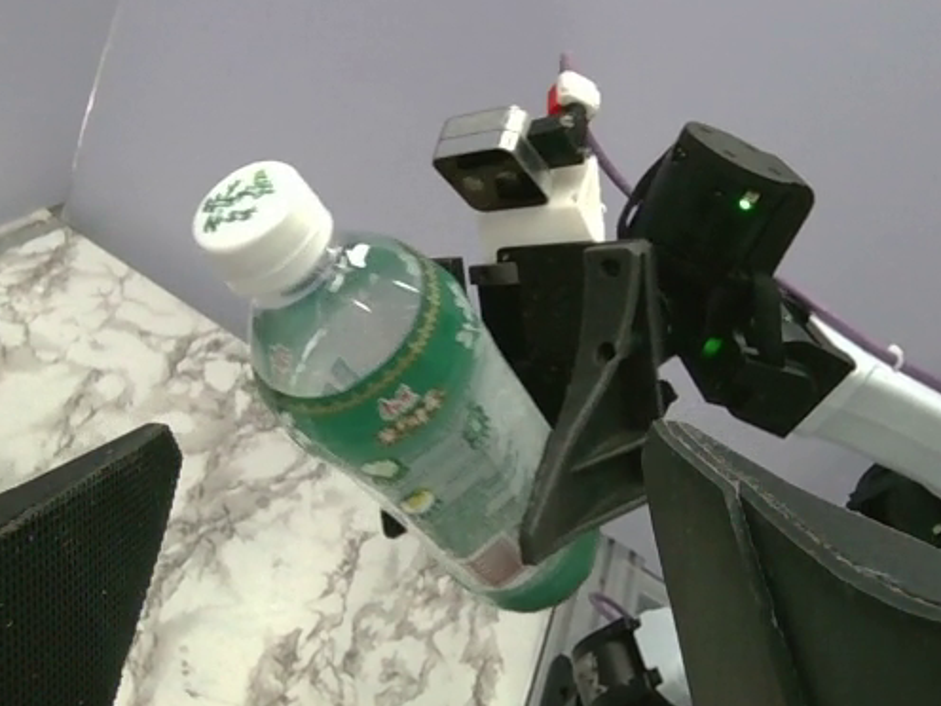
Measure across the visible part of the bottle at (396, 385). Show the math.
True size ~ 5.9 cm
Endpoints: (331, 463), (469, 301)
Size in the image = sqrt((469 - 331)**2 + (463 - 301)**2) = 213 px
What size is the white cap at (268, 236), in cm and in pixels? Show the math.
True size ~ 3.2 cm
Endpoints: (222, 179), (302, 277)
Size in the image = sqrt((302 - 222)**2 + (277 - 179)**2) = 127 px
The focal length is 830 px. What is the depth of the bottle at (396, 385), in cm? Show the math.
Distance = focal length * true size / size in the image = 830 * 5.9 / 213 = 23.0 cm
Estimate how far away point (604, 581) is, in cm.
91.8
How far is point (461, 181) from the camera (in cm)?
35.7
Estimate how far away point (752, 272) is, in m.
0.402
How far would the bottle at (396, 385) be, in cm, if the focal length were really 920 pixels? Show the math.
Distance = focal length * true size / size in the image = 920 * 5.9 / 213 = 25.5 cm
